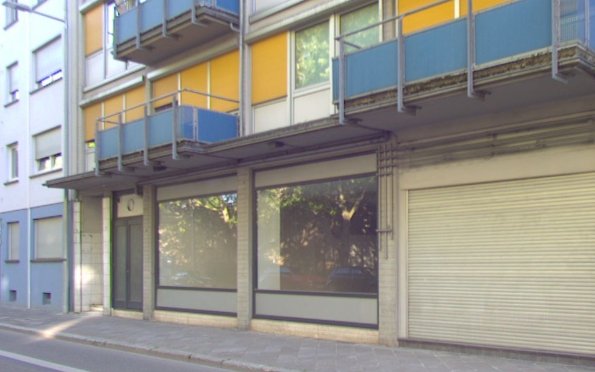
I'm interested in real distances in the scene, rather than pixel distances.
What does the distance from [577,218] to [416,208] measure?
2801mm

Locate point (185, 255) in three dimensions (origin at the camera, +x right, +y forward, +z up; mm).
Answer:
(-2921, 16806, -1828)

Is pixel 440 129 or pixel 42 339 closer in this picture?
pixel 440 129

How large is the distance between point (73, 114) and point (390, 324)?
1346cm

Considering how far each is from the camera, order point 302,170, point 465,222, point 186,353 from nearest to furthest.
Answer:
point 465,222 → point 186,353 → point 302,170

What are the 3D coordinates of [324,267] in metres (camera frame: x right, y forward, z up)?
(0.91, 20.16, -2.57)

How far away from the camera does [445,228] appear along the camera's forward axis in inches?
381

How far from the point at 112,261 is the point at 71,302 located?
2.79 metres

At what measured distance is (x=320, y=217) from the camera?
20.3m

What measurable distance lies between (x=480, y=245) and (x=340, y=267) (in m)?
11.7

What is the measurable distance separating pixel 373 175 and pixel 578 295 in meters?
4.15

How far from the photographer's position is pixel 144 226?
16488 millimetres

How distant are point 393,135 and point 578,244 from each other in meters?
3.63

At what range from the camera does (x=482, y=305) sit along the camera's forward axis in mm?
9043

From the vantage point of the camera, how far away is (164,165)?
559 inches

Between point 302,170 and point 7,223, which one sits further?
point 7,223

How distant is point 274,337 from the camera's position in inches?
478

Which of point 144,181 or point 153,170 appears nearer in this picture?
point 153,170

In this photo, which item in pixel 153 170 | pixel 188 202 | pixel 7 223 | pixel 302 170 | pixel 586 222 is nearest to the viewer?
pixel 586 222

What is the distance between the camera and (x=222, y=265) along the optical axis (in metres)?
17.5

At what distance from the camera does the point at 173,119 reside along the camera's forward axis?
510 inches

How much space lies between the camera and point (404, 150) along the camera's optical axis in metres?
10.4

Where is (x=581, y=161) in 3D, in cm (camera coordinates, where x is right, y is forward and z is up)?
(385, 812, 34)
